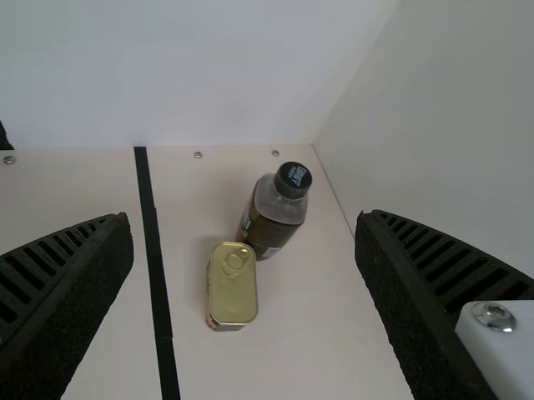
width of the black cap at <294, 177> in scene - 36 millimetres.
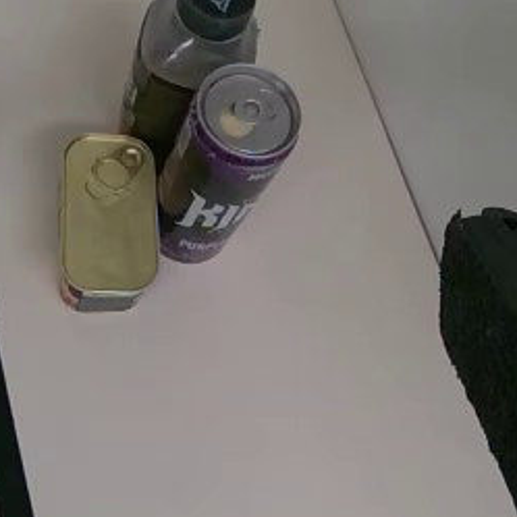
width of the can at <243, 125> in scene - 51 millimetres.
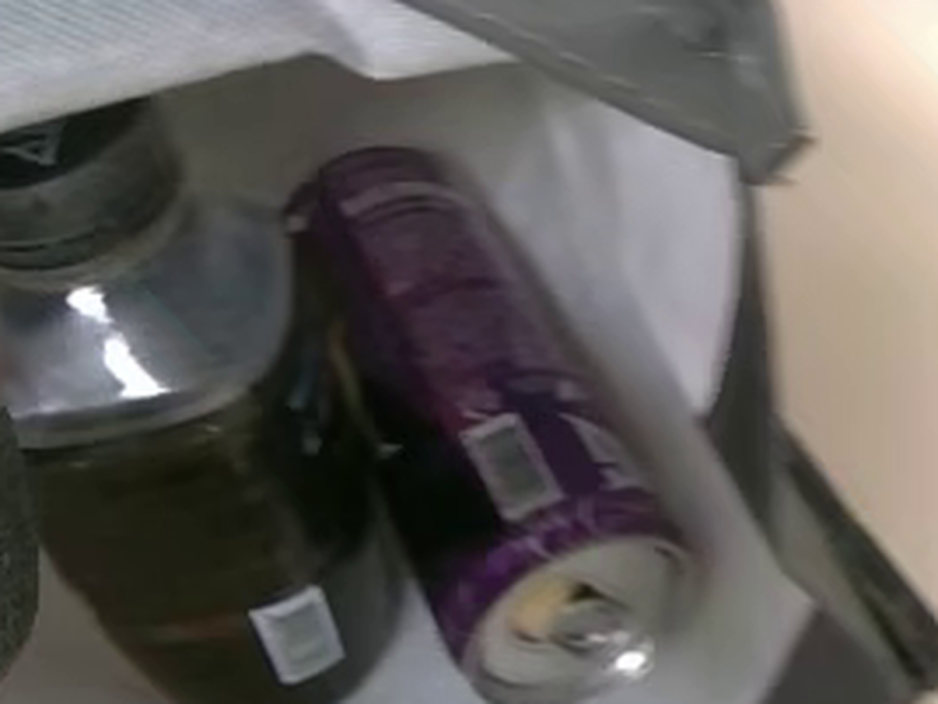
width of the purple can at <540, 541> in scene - 53 millimetres.
